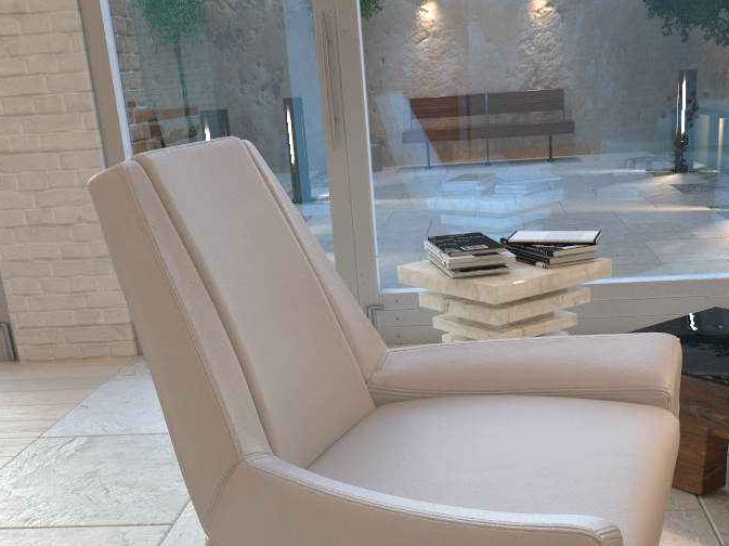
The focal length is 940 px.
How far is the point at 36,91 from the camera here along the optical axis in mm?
4017

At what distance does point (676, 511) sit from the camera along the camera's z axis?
2.32m

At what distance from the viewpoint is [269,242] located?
75.1 inches

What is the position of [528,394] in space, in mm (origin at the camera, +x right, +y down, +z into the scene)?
(351, 260, 2004)

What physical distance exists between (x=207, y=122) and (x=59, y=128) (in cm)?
60

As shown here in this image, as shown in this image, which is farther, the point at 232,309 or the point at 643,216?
the point at 643,216

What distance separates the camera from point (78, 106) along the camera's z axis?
4.01m

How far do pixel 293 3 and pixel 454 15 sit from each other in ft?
2.08

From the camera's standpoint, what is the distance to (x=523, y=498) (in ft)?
4.95

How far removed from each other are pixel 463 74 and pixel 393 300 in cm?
94

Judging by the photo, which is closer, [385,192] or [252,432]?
[252,432]

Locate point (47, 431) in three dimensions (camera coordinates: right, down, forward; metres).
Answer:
(-1.12, 0.56, 3.32)

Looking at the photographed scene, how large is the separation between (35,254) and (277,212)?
251 cm

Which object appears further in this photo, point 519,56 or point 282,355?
point 519,56

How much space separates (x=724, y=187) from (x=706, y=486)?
5.96 ft

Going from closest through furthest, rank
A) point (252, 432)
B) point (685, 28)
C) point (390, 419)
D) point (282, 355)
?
point (252, 432) < point (282, 355) < point (390, 419) < point (685, 28)

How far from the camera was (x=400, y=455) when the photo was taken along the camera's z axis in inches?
68.4

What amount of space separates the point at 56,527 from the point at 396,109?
7.15 ft

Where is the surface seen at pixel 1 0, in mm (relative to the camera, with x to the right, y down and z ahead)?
(-1407, -1038, 3959)

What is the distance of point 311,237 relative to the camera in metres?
2.06

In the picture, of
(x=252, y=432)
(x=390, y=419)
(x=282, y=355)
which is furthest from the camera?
(x=390, y=419)

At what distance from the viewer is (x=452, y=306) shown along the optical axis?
3.03m

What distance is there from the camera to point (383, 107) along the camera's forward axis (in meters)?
3.96
